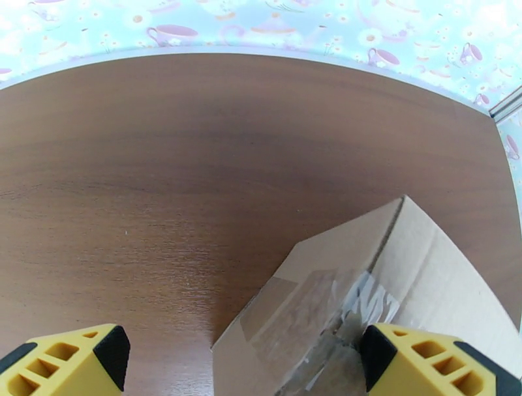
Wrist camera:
**depth from camera for the spot at pixel (70, 188)**
9.5 inches

**depth from camera for the box near (418, 273)**
3.7 inches

**depth from camera for the spot at pixel (275, 144)**
11.1 inches

**depth from camera for the spot at pixel (27, 179)**
9.2 inches

